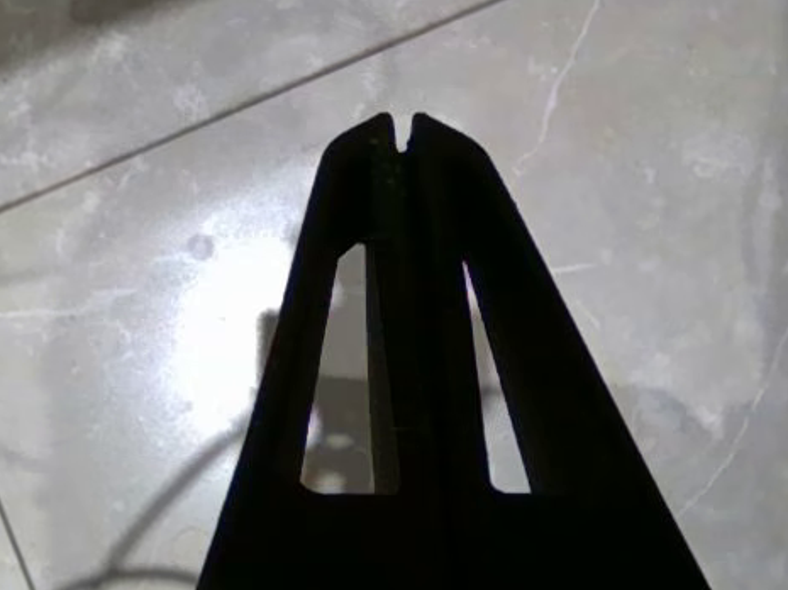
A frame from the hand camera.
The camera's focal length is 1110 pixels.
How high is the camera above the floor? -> roughly 657 mm
